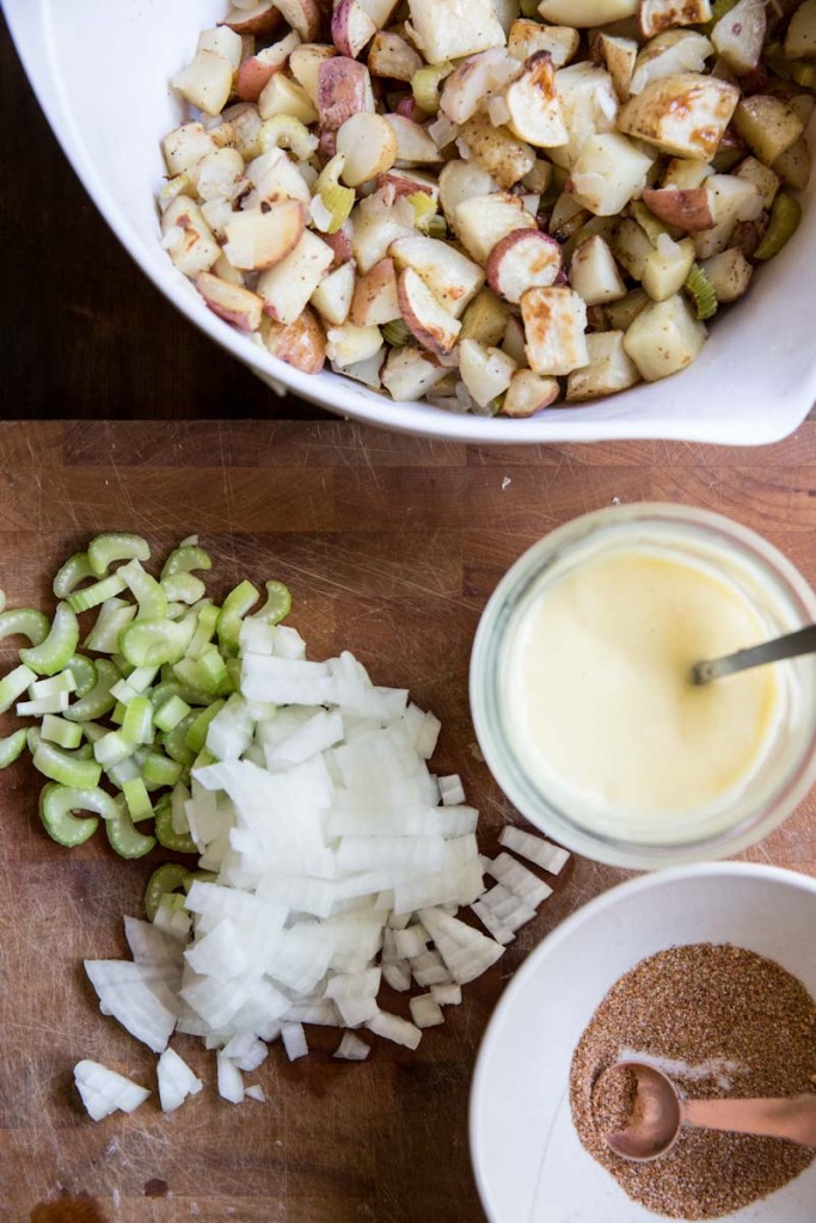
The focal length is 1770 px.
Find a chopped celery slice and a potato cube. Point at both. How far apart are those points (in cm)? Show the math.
Chopped celery slice: pixel (66, 807), depth: about 49.9 cm
Potato cube: pixel (554, 330), depth: about 44.3 cm
Gap across the image: about 18.3 cm
Depth gap = 49.9 - 44.3 = 5.6 cm
Total distance = sqrt(gap across the image^2 + depth gap^2) = sqrt(18.3^2 + 5.6^2) = 19.1 cm
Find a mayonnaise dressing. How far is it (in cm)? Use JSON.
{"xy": [638, 686], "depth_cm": 47.0}
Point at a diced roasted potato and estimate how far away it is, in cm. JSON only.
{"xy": [681, 114], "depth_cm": 43.3}
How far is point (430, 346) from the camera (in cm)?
44.9
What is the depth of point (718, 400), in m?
0.438
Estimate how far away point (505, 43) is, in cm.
44.9
